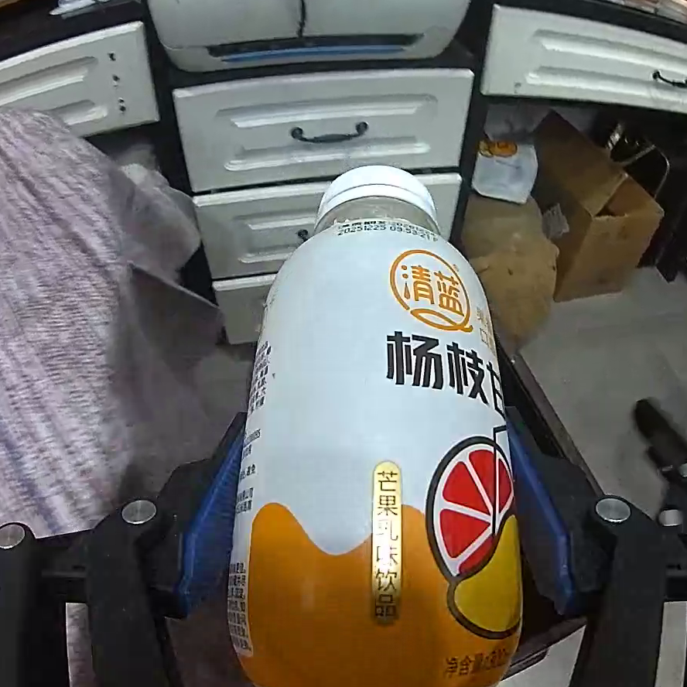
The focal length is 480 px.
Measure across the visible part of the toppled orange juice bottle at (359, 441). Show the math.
Actual span: about 5.2 cm
Edges: (244, 441), (507, 441)
Span in pixels = 507 - 244 = 263 px
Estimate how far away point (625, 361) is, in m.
1.032
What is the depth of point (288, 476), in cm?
7.9
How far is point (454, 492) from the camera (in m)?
0.077
